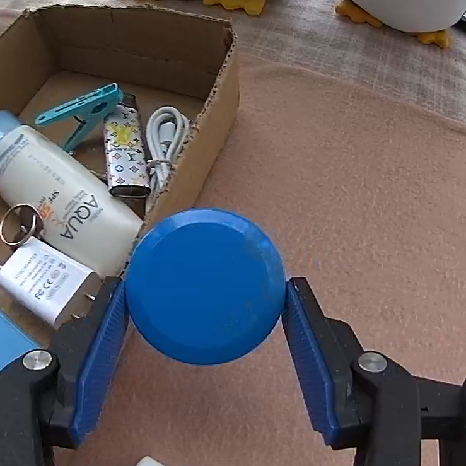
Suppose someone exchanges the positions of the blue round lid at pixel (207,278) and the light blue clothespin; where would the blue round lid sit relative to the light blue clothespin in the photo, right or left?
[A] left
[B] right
A
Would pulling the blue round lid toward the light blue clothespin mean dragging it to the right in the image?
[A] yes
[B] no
B
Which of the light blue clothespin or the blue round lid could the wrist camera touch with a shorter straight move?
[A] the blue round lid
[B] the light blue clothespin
A
